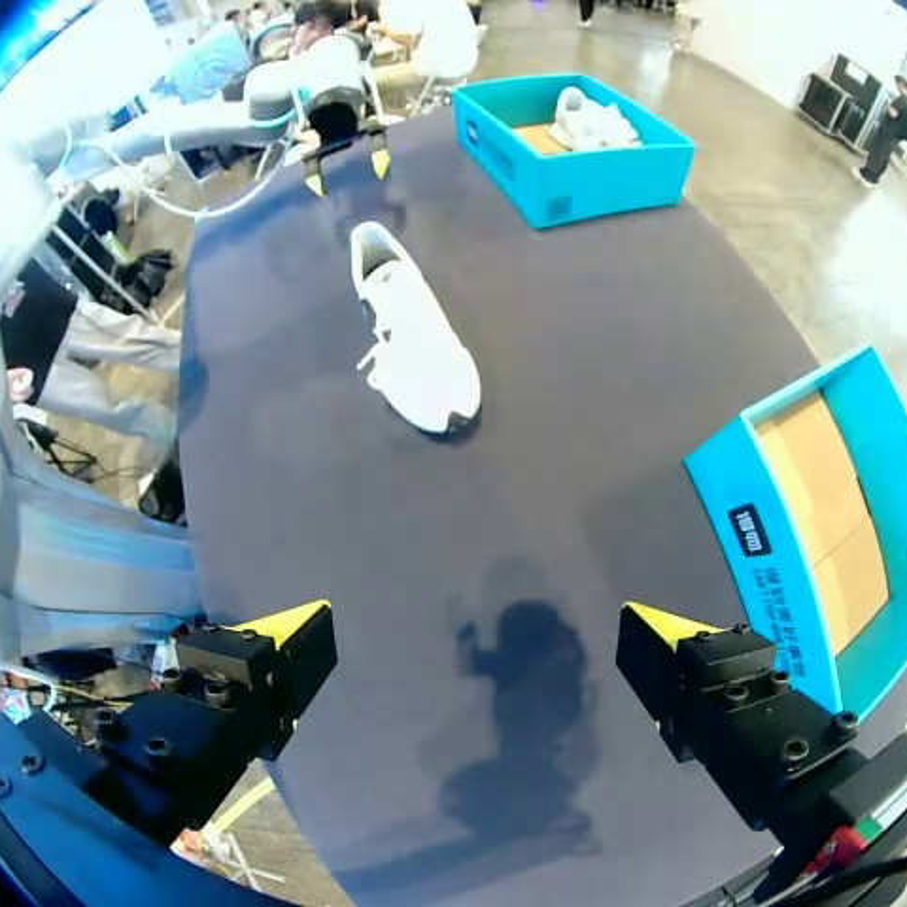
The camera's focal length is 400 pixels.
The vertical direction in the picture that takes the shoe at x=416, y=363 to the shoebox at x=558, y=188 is up.
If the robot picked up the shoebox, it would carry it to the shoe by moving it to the left in the frame.
